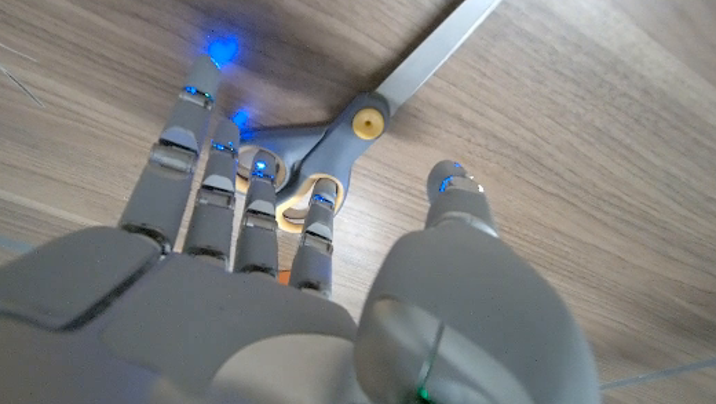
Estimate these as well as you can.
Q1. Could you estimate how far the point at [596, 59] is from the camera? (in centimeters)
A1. From the viewpoint of this photo, the point at [596, 59] is 16.2 cm away.

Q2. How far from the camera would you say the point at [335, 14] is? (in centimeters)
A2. The distance from the camera to the point at [335, 14] is 14.3 cm.

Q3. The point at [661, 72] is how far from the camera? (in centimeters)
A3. The point at [661, 72] sits 16.6 cm from the camera.

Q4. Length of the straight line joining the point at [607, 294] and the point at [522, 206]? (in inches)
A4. Straight-line distance, the point at [607, 294] to the point at [522, 206]: 6.0 in.

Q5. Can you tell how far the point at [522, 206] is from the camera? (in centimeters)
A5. From where the picture was taken, the point at [522, 206] is about 23.2 cm away.

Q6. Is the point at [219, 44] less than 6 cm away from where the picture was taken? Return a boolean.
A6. False

